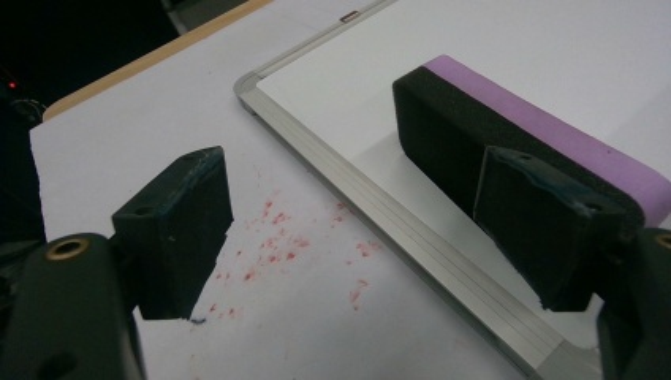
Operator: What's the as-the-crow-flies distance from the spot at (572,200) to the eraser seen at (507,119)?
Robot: 7.9 cm
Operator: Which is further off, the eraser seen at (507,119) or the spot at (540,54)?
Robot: the spot at (540,54)
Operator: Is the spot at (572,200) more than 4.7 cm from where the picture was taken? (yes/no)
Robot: yes
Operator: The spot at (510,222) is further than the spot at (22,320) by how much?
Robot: 3.9 cm
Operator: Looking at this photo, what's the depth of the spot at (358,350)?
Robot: 14.6 cm
